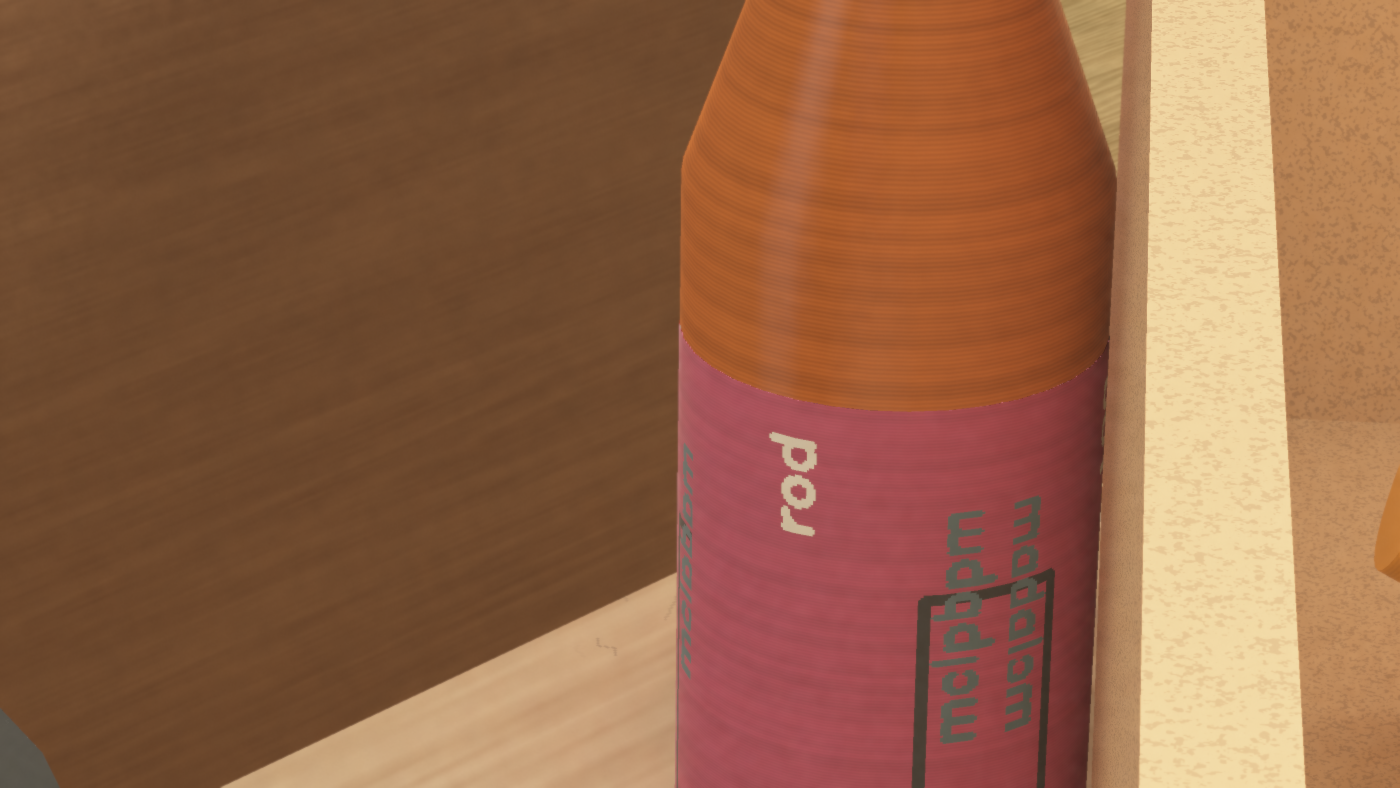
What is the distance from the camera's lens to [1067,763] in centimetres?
64.2

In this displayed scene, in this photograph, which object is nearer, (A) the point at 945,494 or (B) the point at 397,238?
(A) the point at 945,494

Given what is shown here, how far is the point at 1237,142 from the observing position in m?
0.40

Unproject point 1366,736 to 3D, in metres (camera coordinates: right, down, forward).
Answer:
(0.112, 0.057, 0.757)

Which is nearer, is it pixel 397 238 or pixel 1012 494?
pixel 1012 494

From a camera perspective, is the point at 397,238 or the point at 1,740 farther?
the point at 397,238

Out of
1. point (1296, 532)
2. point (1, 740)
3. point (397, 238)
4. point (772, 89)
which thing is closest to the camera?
point (1, 740)

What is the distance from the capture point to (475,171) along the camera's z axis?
1194 millimetres

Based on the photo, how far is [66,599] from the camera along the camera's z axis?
1126 mm

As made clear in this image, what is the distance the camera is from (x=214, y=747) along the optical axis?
3.880 feet

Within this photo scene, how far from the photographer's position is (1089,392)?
61.9 cm

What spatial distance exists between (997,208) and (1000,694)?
0.237 ft

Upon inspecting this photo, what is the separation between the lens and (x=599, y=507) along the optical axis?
50.12 inches

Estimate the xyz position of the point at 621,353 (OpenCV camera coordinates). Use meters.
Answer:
(-0.022, -0.011, 1.261)

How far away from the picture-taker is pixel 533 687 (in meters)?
0.78

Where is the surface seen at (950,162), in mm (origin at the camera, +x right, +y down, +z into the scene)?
(33, -30, 594)

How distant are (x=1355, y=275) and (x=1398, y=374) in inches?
0.88

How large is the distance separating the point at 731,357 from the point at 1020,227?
0.04m

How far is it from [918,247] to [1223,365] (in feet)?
0.78

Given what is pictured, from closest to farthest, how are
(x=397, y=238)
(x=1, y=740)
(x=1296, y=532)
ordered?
(x=1, y=740), (x=1296, y=532), (x=397, y=238)

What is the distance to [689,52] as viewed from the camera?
1245 millimetres

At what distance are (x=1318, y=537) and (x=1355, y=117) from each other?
0.08 meters

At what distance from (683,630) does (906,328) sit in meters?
0.07
